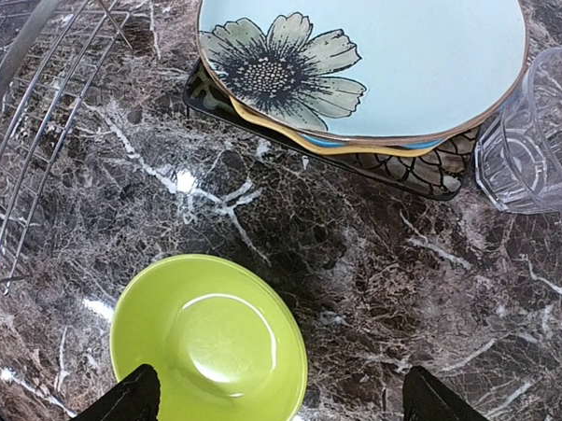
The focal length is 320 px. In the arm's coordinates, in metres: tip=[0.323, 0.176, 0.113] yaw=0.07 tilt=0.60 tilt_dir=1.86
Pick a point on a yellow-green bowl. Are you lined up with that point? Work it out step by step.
Yellow-green bowl: pixel (197, 317)
Where the gripper would land if lowered straight down: (297, 349)
Offset right in the picture: about -0.067 m
Offset up in the picture: about 0.007 m
Picture right, in the arm's axes = (cos(yaw), sin(yaw)) = (cos(0.07), sin(0.07)) = (0.998, 0.070)
Picture up, in the arm's axes = (-sin(yaw), cos(yaw)) = (-0.070, 0.998)
Move = offset right * picture right + offset up * picture up = -0.067 * (0.998, 0.070) + 0.007 * (-0.070, 0.998) = (-0.067, 0.002) m
New position = tip + move = (0.323, 0.176) + (-0.067, 0.002) = (0.256, 0.178) m
Length of the move = sqrt((-0.067)^2 + 0.002^2) = 0.067 m
Lined up (within 0.02 m)? 0.067 >= 0.02, so no
